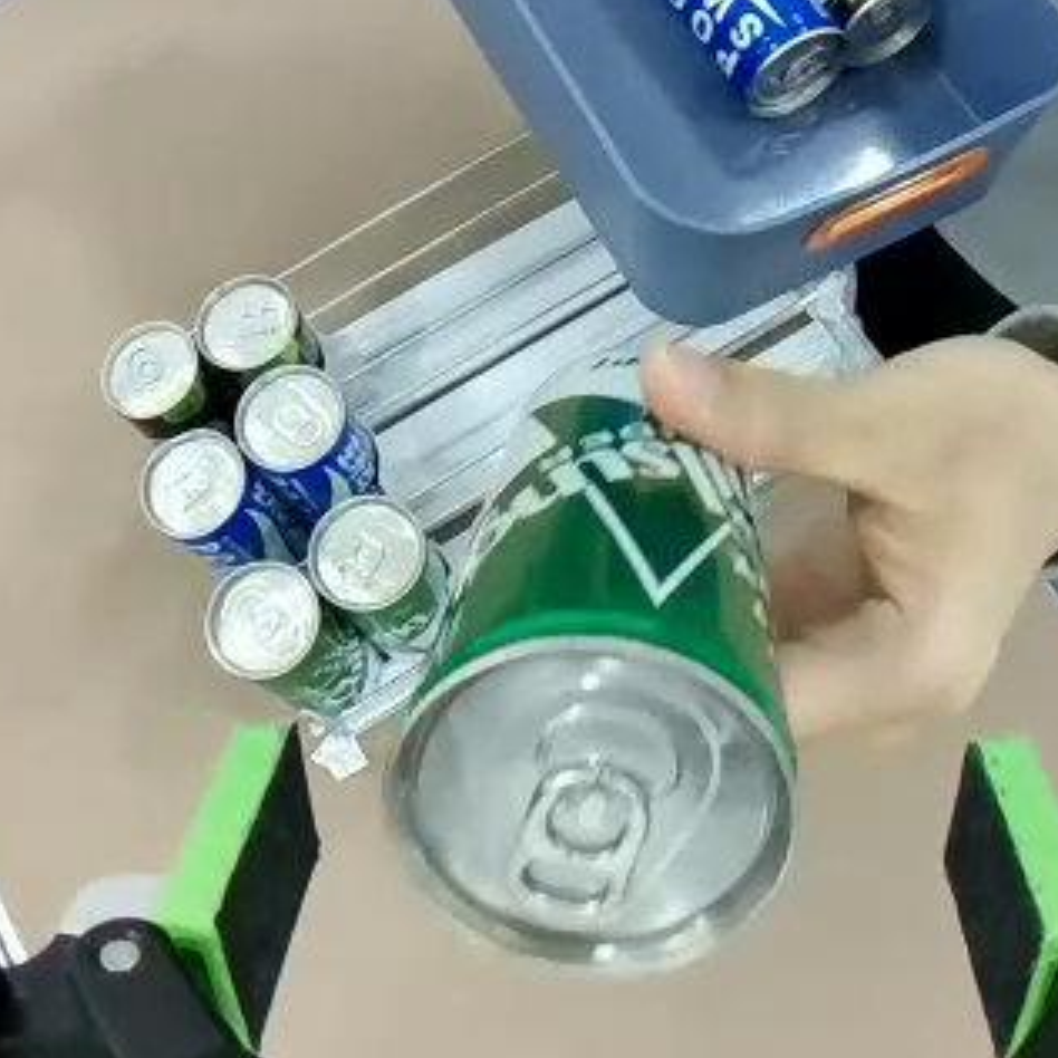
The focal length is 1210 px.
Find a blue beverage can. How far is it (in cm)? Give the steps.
Position in the image: (296, 426)
Edges: (260, 471), (350, 413)
Apparent size = sqrt((350 - 260)**2 + (471 - 413)**2) = 107 px
Physical size ~ 4.9 cm
Distance from the camera = focal length * physical size / apparent size = 1210 * 4.9 / 107 = 55.4 cm
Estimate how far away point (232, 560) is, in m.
0.556
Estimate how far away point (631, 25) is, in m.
0.523
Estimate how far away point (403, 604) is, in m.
0.513
